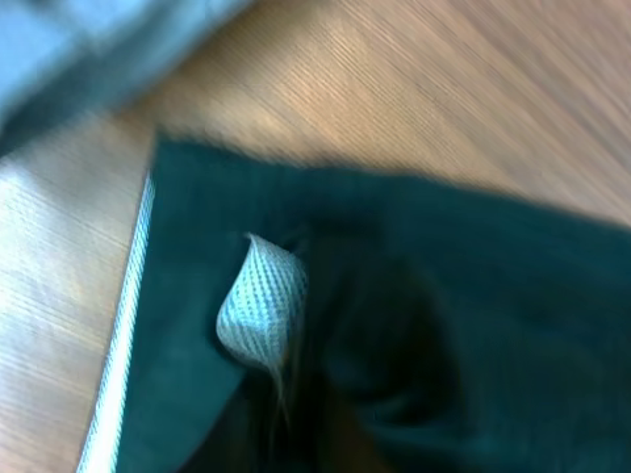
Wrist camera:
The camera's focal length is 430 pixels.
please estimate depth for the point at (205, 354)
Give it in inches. roughly 7.3 in
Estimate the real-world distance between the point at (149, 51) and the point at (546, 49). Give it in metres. roughly 0.191 m
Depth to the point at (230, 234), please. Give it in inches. roughly 7.2 in
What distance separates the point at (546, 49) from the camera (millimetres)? roughly 215 mm
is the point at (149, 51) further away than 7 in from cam no
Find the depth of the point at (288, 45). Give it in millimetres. roughly 178 mm
